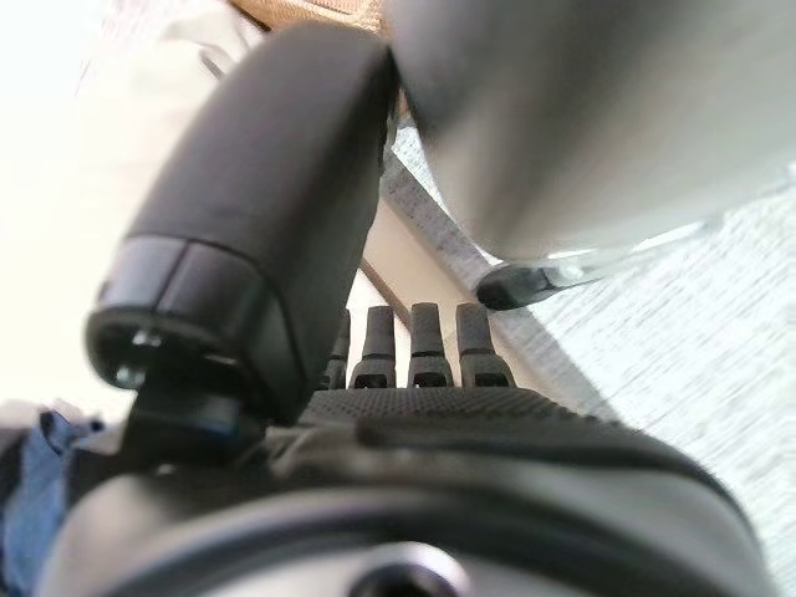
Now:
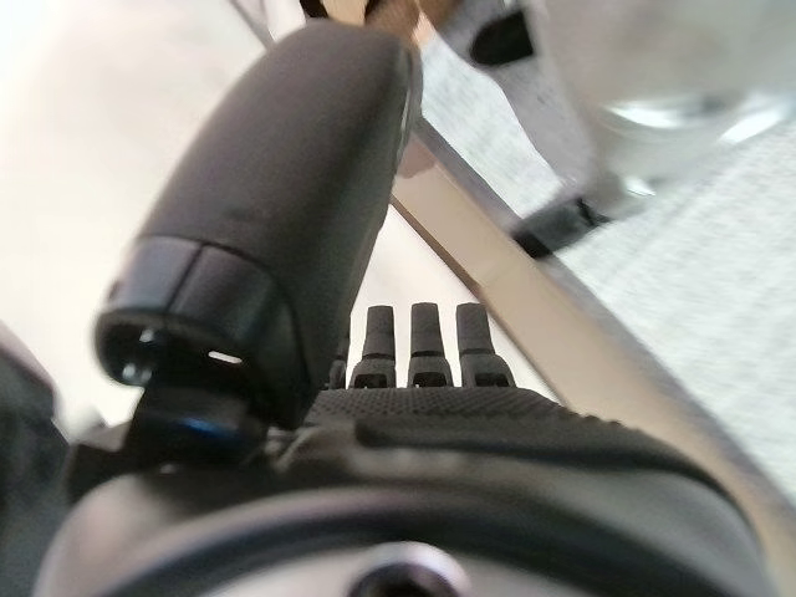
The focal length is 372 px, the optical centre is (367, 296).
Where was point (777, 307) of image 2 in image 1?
[728, 367]
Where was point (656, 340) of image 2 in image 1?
[615, 392]
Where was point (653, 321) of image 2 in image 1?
[612, 374]
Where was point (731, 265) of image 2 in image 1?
[685, 326]
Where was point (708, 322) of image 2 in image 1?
[663, 378]
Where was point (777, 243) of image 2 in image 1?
[728, 307]
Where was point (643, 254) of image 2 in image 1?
[603, 311]
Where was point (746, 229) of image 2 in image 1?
[699, 293]
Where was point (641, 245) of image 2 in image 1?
[601, 302]
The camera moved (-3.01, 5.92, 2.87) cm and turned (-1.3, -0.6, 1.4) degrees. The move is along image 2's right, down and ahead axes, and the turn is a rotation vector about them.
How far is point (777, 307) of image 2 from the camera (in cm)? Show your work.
Same point in image 1: (728, 367)
Lens distortion: small
Corrected for the turn = (728, 367) rotated by (1.3, 0.6, -1.4) degrees = (736, 350)
Shift in y = 350 - 307 = 43 px
Pixels from centre = 350 - 296 = 54 px
Depth = (focal length × move down - pixels from centre × move ahead) / shift = (372 × 5.92 - 54 × 2.87) / 43 = (2202.24 - 154.98) / 43 = 2047.26 / 43 = 47.6 cm
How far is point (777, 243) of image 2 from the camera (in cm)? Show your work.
Same point in image 1: (728, 307)
Lens distortion: small
Corrected for the turn = (728, 307) rotated by (1.3, 0.6, -1.4) degrees = (736, 290)
Shift in y = 290 - 243 = 47 px
Pixels from centre = 290 - 296 = -6 px
Depth = (focal length × move down - pixels from centre × move ahead) / shift = (372 × 5.92 - (-6) × 2.87) / 47 = (2202.24 - (-17.22)) / 47 = 2219.46 / 47 = 47.2 cm
